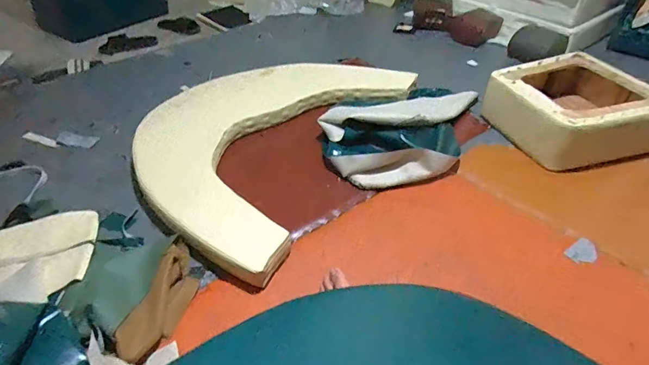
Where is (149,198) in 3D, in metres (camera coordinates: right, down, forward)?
(-0.434, 0.040, 1.000)

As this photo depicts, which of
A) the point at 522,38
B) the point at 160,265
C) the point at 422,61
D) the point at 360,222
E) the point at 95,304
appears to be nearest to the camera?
the point at 95,304

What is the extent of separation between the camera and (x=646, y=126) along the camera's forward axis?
3.369 feet

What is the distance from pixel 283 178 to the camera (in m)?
1.227

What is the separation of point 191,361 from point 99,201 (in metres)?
0.715

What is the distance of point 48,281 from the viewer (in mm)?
787

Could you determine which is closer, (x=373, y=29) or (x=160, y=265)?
(x=160, y=265)

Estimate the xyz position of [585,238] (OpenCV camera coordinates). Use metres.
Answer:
(0.624, 0.135, 0.967)

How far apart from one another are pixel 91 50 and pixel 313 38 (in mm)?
984

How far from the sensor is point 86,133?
51.94 inches

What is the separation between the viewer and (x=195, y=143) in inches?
43.93

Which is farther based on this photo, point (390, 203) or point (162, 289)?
point (390, 203)

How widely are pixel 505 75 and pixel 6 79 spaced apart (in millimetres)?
1851

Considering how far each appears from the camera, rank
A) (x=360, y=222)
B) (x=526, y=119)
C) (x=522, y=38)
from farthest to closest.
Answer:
(x=522, y=38) → (x=526, y=119) → (x=360, y=222)

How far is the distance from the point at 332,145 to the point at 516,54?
0.966 metres

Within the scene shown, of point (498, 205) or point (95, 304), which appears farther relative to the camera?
point (498, 205)

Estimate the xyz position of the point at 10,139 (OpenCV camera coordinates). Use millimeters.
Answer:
(-1047, -142, 1347)

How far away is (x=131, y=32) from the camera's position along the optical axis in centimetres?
183.6

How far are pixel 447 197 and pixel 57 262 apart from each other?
3.015 ft

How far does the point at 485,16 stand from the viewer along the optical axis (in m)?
1.685

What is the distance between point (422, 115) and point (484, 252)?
0.426 m

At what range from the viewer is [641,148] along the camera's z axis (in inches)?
42.77

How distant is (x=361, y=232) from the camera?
3.222ft
